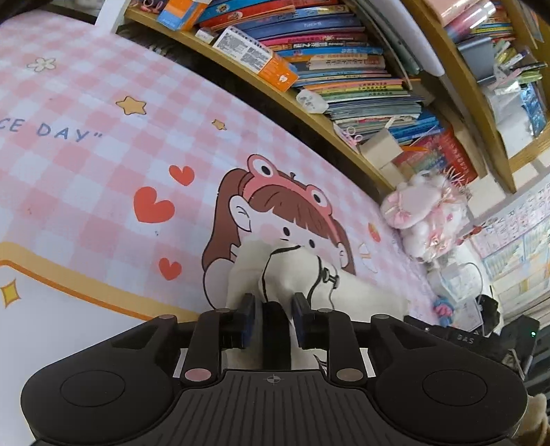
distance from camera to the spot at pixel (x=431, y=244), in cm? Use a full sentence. The spot at pixel (x=431, y=244) lies at roughly 47 centimeters from the camera.
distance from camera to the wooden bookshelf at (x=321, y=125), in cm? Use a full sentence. The wooden bookshelf at (x=321, y=125) lies at roughly 42 centimeters from the camera.
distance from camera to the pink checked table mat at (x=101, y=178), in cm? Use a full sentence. The pink checked table mat at (x=101, y=178) lies at roughly 16 centimeters from the camera.
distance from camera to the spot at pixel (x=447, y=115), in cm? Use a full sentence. The spot at pixel (x=447, y=115) lies at roughly 49 centimeters from the camera.
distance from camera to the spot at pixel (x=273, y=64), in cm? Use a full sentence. The spot at pixel (x=273, y=64) lies at roughly 35 centimeters from the camera.
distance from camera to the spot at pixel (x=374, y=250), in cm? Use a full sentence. The spot at pixel (x=374, y=250) lies at roughly 39 centimeters from the camera.
